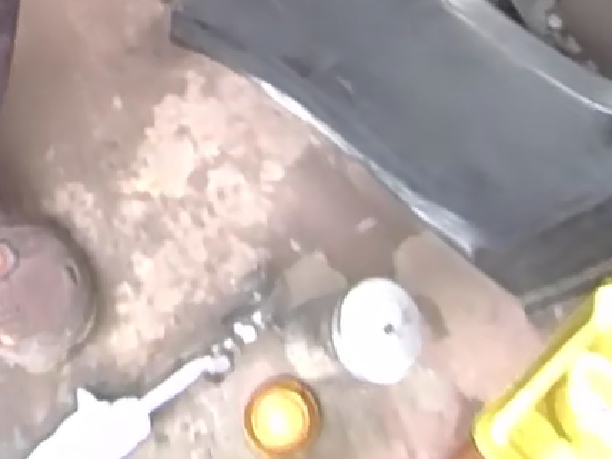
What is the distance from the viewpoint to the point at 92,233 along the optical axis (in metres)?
0.96

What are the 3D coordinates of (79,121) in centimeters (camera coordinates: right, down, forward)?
(-23.0, -11.0, 101.7)

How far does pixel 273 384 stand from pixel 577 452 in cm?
31.4

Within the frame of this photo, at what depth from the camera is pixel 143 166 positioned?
997mm

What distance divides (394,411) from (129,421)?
9.06 inches

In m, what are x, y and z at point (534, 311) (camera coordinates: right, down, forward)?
(0.209, 0.073, 0.942)

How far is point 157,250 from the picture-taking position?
960 millimetres

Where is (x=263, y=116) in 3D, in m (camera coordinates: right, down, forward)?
(-0.044, -0.116, 1.017)

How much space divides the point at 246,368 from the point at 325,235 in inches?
5.82

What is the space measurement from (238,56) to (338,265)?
0.714 ft

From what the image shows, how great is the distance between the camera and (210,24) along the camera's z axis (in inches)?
36.93

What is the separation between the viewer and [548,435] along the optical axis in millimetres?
677

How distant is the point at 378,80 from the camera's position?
2.738 ft

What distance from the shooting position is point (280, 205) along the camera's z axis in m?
0.98

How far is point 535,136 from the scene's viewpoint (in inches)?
31.12

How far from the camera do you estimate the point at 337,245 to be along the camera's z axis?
3.178 feet

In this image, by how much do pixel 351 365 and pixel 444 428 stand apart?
0.17 metres

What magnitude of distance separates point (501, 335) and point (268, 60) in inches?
13.01
